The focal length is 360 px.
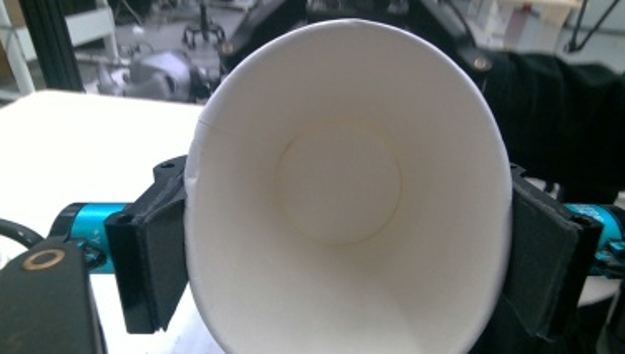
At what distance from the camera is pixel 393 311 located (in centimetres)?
9.3

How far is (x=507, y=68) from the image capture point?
1.050 feet

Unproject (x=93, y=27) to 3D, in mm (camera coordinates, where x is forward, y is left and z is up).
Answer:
(2141, 1344, 920)

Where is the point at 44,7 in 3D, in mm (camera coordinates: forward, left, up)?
(1047, 813, 513)

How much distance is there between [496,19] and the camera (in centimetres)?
269.3

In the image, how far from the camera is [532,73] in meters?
0.32

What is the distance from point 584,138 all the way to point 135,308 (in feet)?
1.30

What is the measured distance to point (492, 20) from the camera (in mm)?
2699

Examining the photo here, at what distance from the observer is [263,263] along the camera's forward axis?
9.3cm

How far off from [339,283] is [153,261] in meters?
0.05

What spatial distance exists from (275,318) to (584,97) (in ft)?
1.18

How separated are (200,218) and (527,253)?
6.8 centimetres

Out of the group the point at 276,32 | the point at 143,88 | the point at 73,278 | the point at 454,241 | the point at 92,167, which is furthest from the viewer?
the point at 143,88

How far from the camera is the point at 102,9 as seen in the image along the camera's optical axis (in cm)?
224.1

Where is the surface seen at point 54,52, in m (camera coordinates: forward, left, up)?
(1.119, 0.833, 0.402)

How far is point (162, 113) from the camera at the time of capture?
0.54 meters

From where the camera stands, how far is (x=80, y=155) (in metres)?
0.42

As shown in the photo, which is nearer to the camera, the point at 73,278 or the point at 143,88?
the point at 73,278

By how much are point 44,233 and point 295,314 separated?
327 mm

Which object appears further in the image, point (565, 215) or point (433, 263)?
point (433, 263)

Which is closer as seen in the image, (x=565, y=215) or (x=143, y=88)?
(x=565, y=215)

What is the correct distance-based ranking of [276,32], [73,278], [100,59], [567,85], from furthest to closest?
[100,59], [567,85], [276,32], [73,278]
